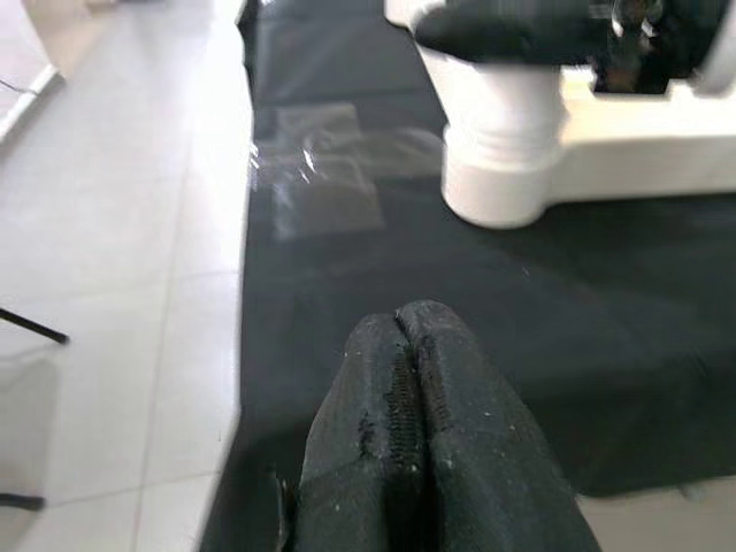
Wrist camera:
The surface at [315, 198] is at a depth of 0.254 m.
Looking through the camera, the surface at [480, 418] is about 0.062 m away.
The distance of the surface at [166, 351] from the surface at [323, 505] is about 1.199 m.
The distance between the lens and the surface at [482, 251] is 0.222 m.
